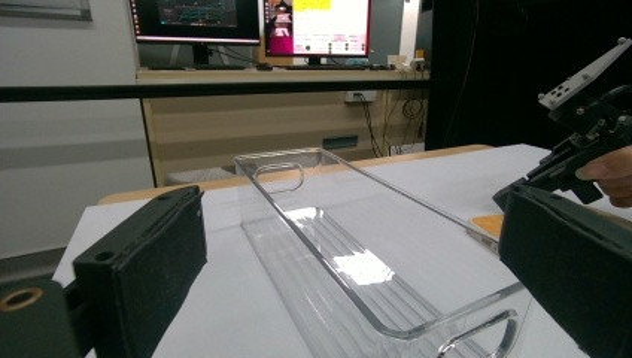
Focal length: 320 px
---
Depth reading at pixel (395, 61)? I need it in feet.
6.6
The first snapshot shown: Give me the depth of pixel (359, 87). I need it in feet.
4.3
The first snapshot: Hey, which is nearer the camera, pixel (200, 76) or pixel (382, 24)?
pixel (200, 76)
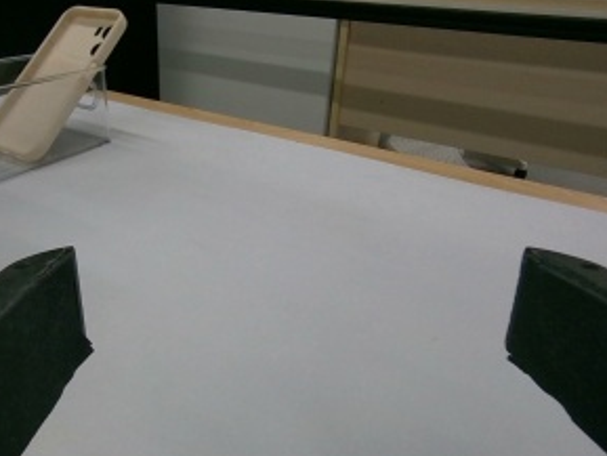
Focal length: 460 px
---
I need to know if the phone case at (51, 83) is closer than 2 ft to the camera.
Yep
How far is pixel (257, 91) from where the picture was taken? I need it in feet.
5.3
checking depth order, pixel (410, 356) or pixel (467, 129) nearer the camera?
pixel (410, 356)
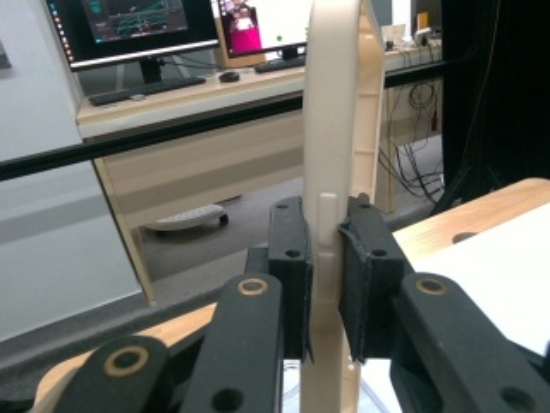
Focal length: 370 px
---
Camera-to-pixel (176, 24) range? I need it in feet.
5.0
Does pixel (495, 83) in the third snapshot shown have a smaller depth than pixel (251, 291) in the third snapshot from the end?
Nope
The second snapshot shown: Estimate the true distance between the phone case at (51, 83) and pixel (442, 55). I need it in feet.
4.0
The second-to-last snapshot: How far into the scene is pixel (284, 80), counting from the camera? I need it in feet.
5.1
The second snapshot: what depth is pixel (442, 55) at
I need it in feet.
4.4
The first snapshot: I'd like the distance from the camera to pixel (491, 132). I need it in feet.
5.3
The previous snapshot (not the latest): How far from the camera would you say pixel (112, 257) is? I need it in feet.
0.9
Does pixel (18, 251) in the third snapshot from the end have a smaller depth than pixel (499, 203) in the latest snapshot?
Nope
